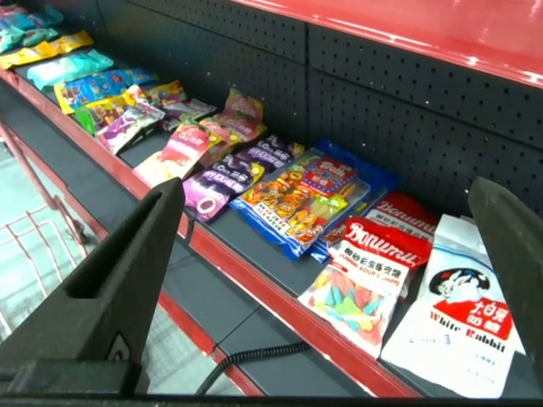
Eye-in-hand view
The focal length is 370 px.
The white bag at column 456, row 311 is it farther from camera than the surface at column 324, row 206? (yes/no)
no
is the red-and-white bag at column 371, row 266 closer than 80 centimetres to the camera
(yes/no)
yes
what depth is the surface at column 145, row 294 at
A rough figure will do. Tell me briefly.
Approximately 10 centimetres.
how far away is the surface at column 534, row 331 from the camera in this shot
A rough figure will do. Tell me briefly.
Depth: 9 centimetres.
